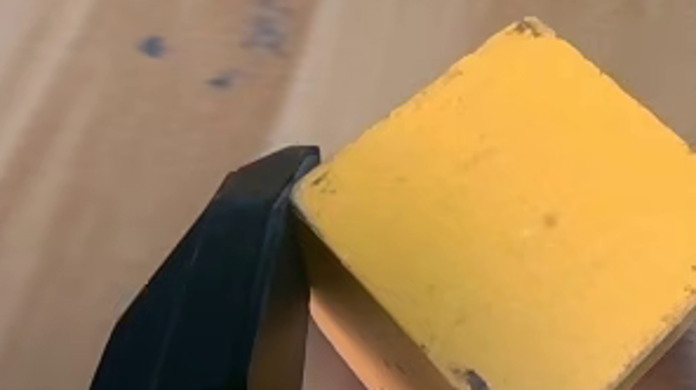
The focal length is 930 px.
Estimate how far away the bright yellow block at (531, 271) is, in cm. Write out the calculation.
Actual size ≈ 3.7 cm
Edge pixels: (383, 119), (631, 374)
Apparent size = sqrt((631 - 383)^2 + (374 - 119)^2) = 356 px
Depth = focal length * actual size / apparent size = 930 * 3.7 / 356 = 9.7 cm
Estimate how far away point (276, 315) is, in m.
0.089
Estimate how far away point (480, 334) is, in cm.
8.9
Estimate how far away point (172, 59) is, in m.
0.153
